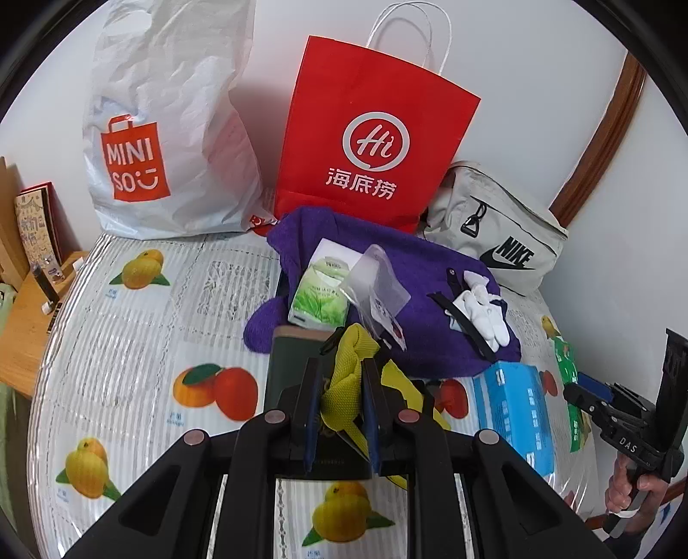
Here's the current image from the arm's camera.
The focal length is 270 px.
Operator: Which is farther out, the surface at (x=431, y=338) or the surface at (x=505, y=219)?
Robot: The surface at (x=505, y=219).
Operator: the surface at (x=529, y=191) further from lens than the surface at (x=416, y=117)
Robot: Yes.
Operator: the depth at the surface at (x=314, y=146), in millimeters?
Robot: 294mm.
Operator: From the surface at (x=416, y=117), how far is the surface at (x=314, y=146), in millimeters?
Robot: 135mm.
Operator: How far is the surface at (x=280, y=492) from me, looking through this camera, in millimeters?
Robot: 179mm.
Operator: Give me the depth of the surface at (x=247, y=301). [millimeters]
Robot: 284mm.
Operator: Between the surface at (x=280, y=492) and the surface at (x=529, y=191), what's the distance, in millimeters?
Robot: 764mm.
